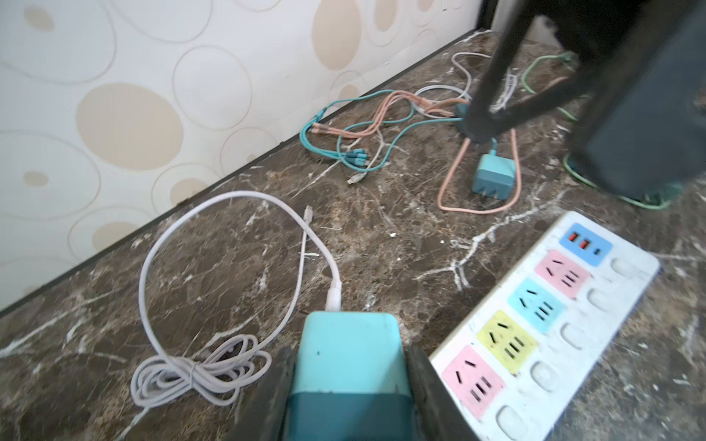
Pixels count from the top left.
Less than 120 millimeters from the camera: is that where the spot at pixel (x=66, y=176) is?
nope
Determine the additional camera distance of the spot at pixel (x=136, y=211) over the spot at pixel (x=578, y=76). Use millimetres. A rough figure will do.
approximately 247 millimeters
How far off is the spot at pixel (x=239, y=393) from whoever took this picture? Use millimetres. A rough figure will do.
approximately 224 millimeters
How far away does the spot at pixel (x=615, y=303) sit from the point where this was shot? Use millimetres. A rough figure will do.
approximately 203 millimeters
